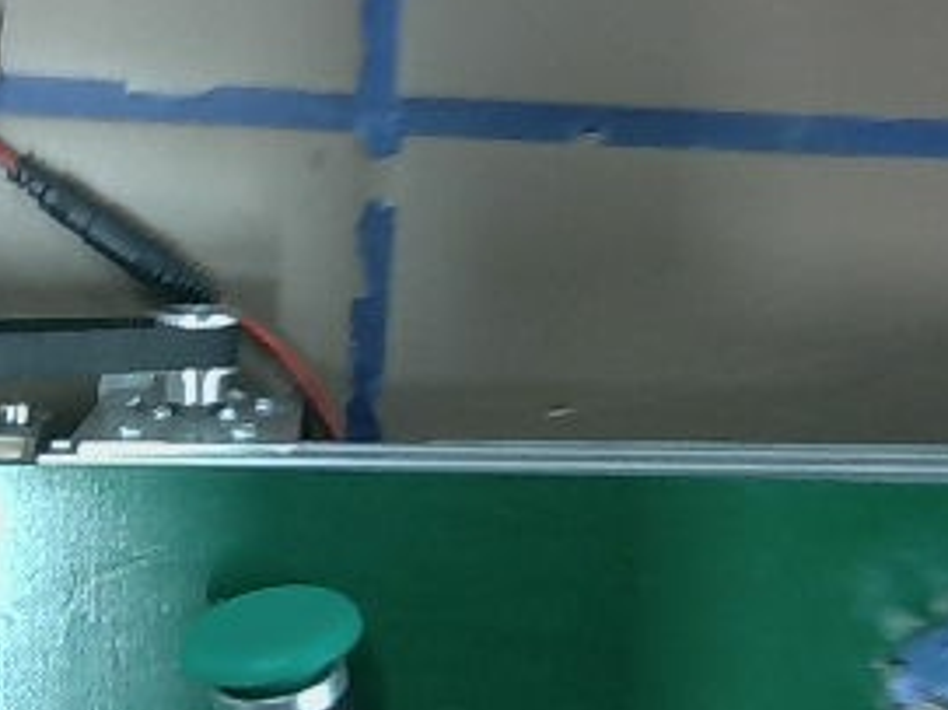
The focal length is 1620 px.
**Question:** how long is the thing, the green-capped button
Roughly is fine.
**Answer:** 37 mm

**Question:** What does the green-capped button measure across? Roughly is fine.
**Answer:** 22 mm

